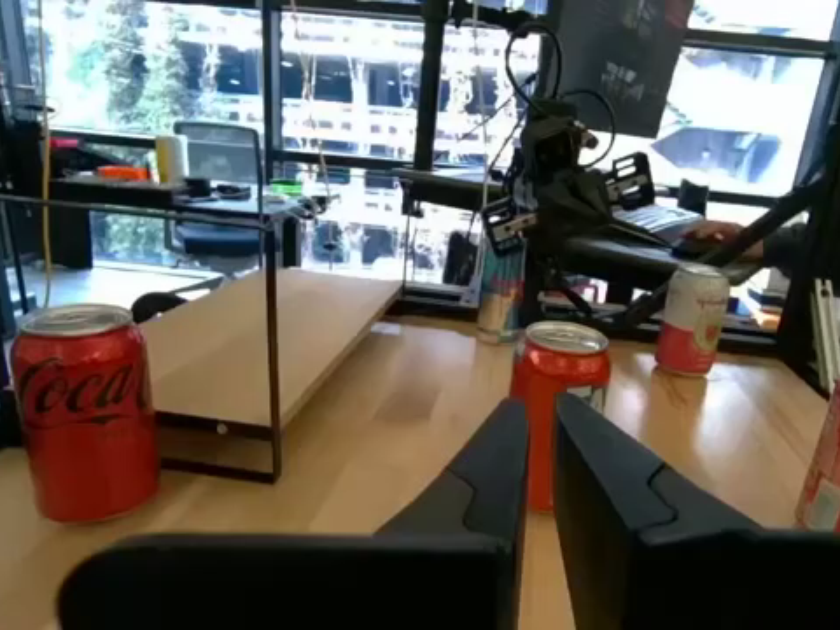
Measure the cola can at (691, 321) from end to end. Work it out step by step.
Actual size ≈ 12.2 cm
Endpoints: (681, 372), (704, 266)
Apparent size = √((704 - 681)² + (372 - 266)²) = 108 px
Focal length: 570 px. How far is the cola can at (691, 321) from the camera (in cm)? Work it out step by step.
Distance = focal length · actual size / apparent size = 570 · 12.2 / 108 = 64.4 cm
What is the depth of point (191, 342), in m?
0.502
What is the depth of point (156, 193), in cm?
205.6
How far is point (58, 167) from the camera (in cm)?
217.4
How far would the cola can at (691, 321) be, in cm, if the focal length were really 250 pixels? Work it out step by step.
Distance = focal length · actual size / apparent size = 250 · 12.2 / 108 = 28.2 cm
